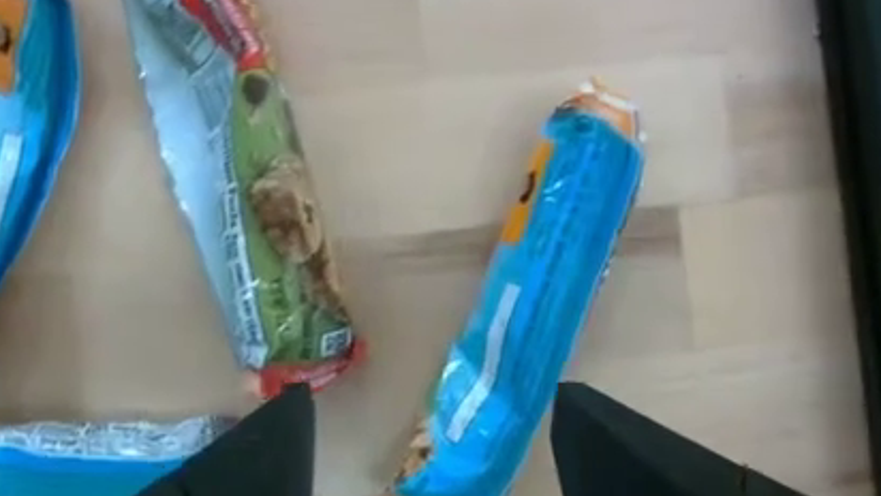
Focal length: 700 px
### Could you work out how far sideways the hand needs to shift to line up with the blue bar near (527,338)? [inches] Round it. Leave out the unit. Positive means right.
+1

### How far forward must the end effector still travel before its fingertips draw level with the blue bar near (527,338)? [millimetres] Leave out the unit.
69

